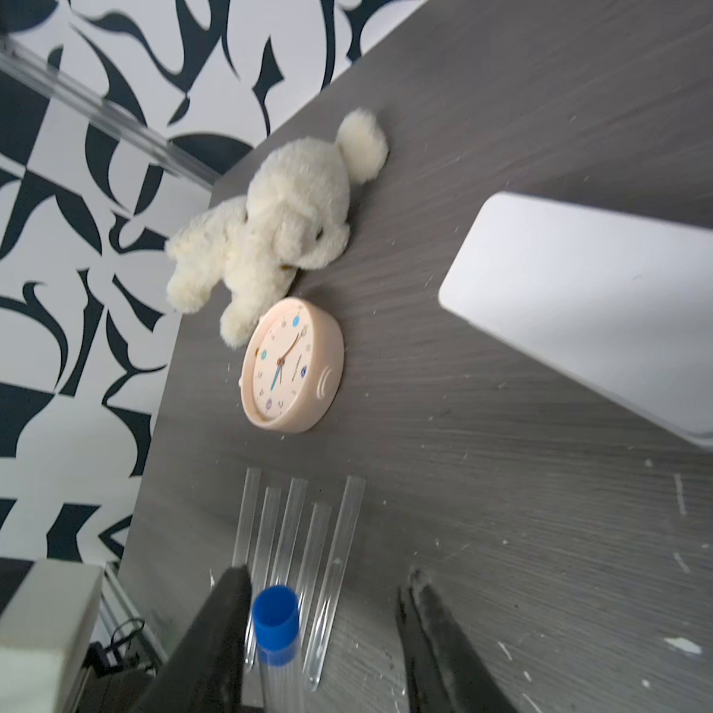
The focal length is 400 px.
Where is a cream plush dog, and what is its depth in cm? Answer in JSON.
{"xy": [280, 229], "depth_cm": 35.3}
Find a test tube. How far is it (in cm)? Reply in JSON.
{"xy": [275, 595], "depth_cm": 9.3}
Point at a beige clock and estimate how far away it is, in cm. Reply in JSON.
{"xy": [295, 350], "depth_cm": 37.8}
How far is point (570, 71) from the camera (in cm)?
27.6
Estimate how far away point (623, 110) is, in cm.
24.3
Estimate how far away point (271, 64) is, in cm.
59.8
